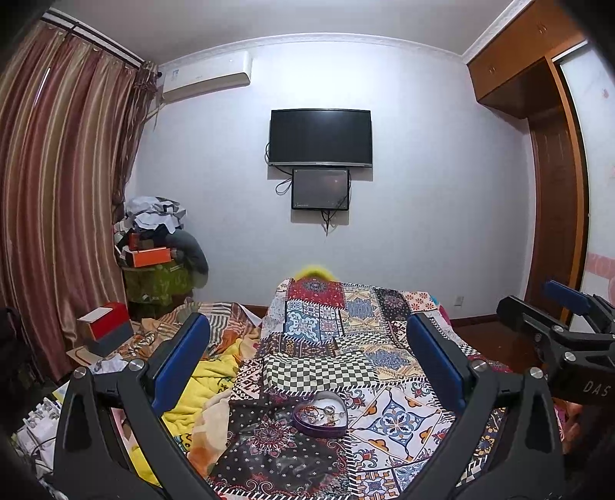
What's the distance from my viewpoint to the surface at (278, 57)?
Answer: Approximately 59.5 in.
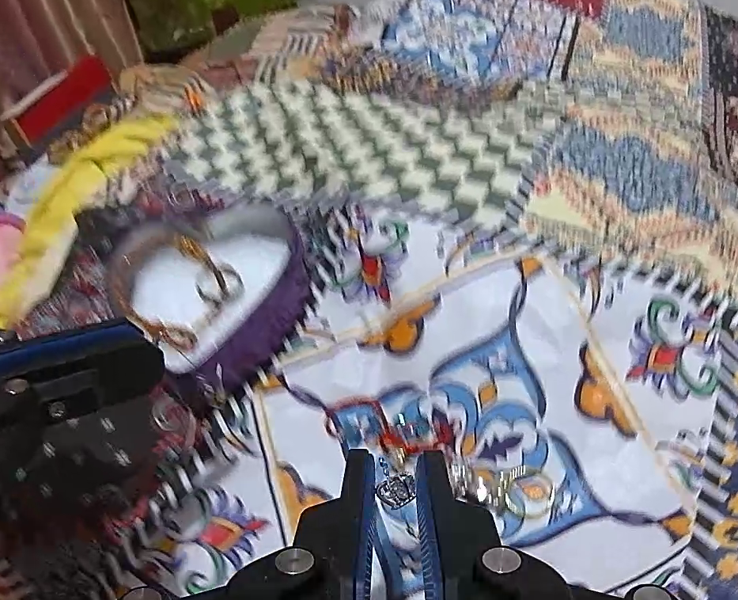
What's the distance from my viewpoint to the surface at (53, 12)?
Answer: Approximately 48.6 in.
